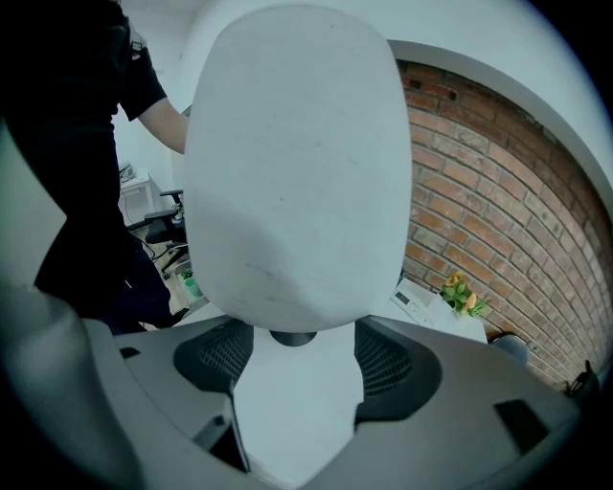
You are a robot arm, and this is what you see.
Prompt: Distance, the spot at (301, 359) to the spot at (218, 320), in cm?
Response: Approx. 23.0 cm

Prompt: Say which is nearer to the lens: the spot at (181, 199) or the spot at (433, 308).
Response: The spot at (433, 308)

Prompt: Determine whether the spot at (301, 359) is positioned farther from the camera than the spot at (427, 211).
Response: No

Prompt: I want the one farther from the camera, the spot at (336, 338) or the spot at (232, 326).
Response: The spot at (336, 338)

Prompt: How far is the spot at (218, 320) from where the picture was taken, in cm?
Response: Approx. 6.8 cm

